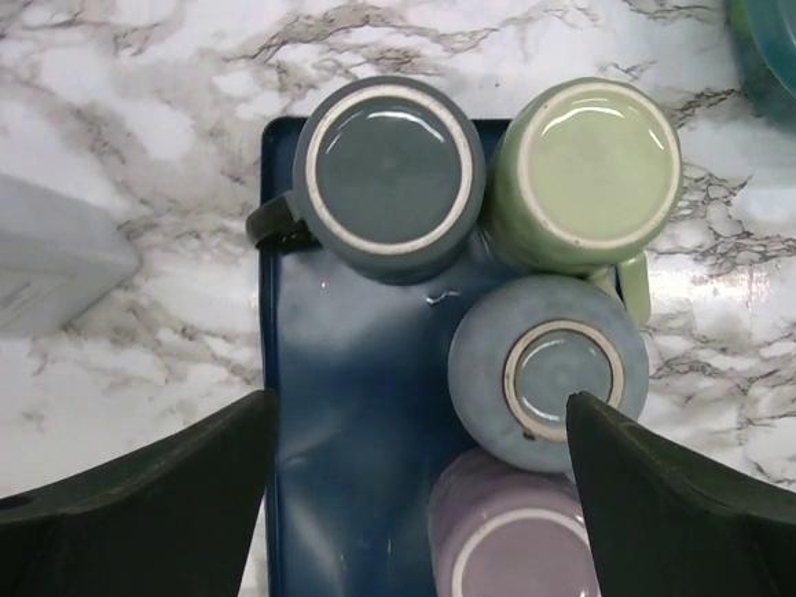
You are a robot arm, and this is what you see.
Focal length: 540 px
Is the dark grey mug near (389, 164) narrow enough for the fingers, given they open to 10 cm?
Yes.
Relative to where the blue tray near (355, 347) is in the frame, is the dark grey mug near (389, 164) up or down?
Up.
